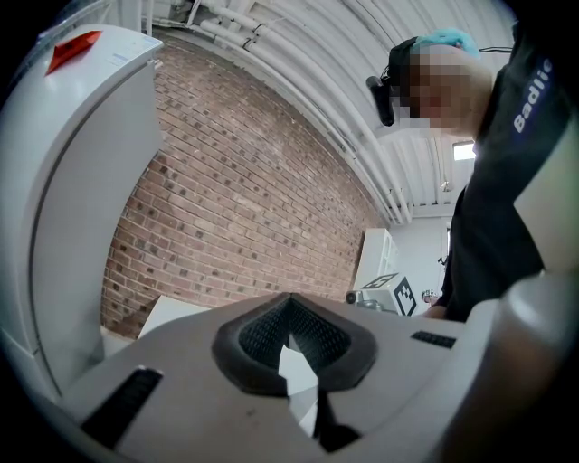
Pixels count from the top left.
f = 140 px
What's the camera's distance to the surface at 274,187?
1002 mm
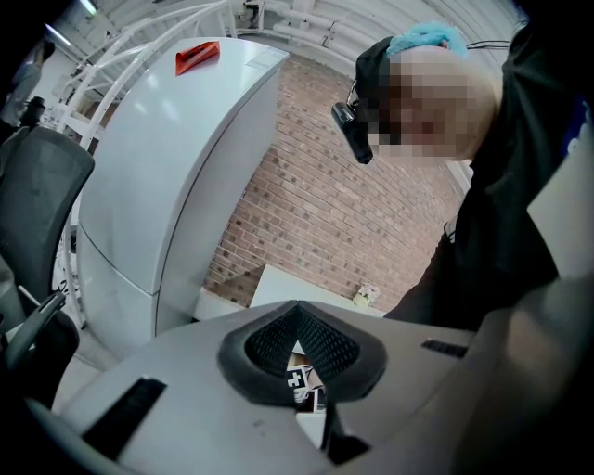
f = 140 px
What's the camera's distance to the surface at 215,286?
920 mm
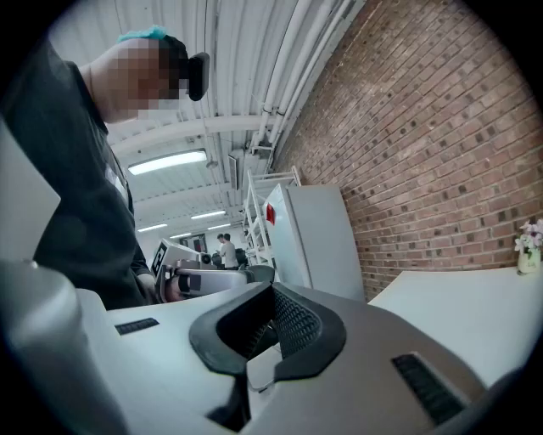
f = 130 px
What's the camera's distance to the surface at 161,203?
2689 mm
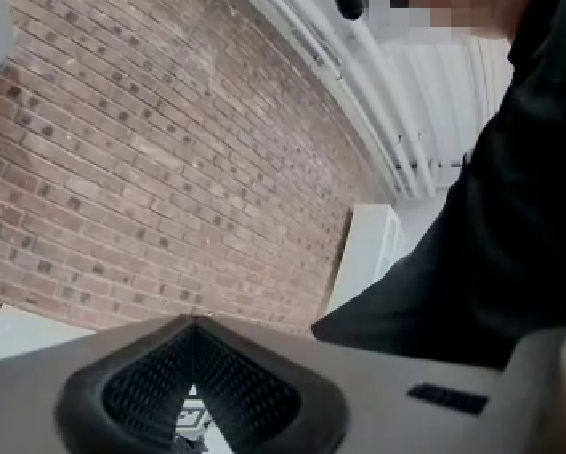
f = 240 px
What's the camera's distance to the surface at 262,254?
1322 mm
